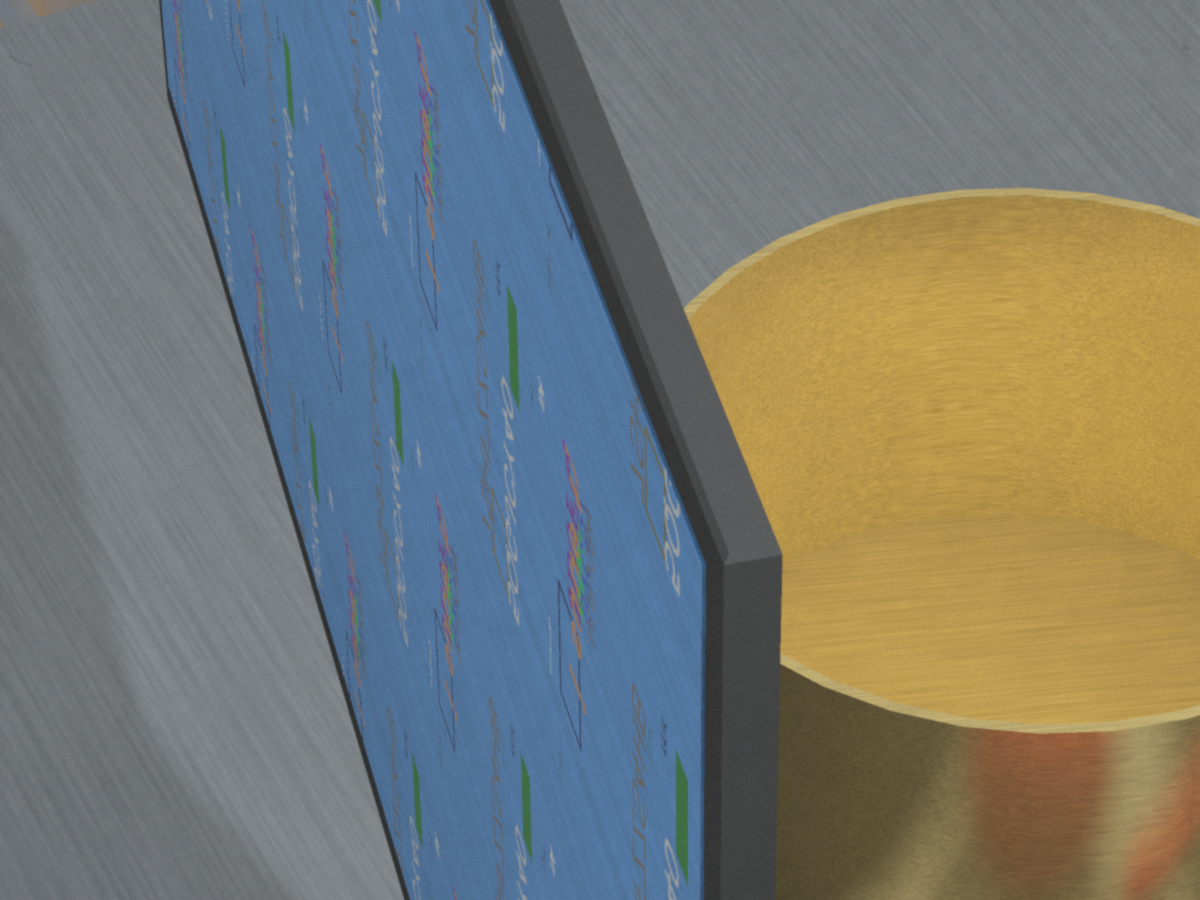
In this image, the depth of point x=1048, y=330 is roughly 130 centimeters.
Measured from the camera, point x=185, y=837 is 126 centimeters away.
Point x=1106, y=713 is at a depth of 128 centimeters.
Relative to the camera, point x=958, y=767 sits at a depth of 113 centimeters.
